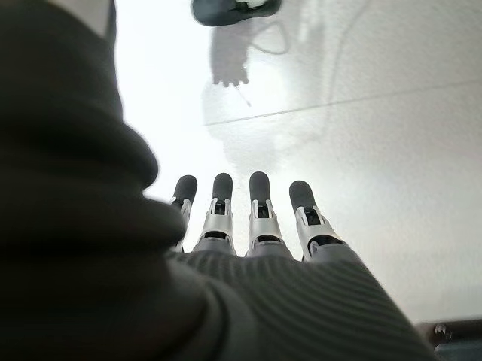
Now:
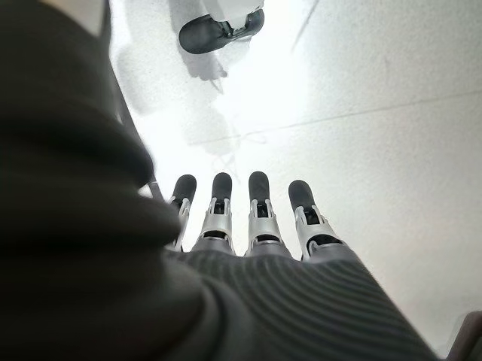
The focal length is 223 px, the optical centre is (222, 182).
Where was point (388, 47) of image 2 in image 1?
[307, 47]
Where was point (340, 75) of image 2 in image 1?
[264, 75]
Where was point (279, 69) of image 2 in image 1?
[207, 68]
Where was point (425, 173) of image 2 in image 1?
[358, 174]
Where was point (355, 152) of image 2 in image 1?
[287, 151]
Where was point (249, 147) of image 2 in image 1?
[187, 144]
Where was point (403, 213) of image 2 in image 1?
[340, 215]
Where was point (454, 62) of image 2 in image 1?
[377, 60]
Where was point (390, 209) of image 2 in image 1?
[327, 210]
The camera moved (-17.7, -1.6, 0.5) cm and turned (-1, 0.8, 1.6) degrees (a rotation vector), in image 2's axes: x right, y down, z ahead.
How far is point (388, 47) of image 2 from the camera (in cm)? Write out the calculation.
Match in image 1: (307, 47)
Lens distortion: small
Without the rotation = (307, 47) rotated by (1, -0.8, -1.6) degrees = (300, 40)
Shift in x = 300 - 388 = -88 px
Pixels from centre = 300 - 222 = 78 px
Depth = (focal length * move right - pixels from centre * move ahead) / shift = (223 * (-17.7) - 78 * 0.5) / (-88) = (-3947.1 - 39) / (-88) = -3986.1 / (-88) = 45.3 cm
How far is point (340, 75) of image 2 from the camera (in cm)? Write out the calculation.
Match in image 1: (264, 75)
Lens distortion: small
Without the rotation = (264, 75) rotated by (1, -0.8, -1.6) degrees = (258, 69)
Shift in x = 258 - 340 = -82 px
Pixels from centre = 258 - 222 = 36 px
Depth = (focal length * move right - pixels from centre * move ahead) / shift = (223 * (-17.7) - 36 * 0.5) / (-82) = (-3947.1 - 18) / (-82) = -3965.1 / (-82) = 48.4 cm
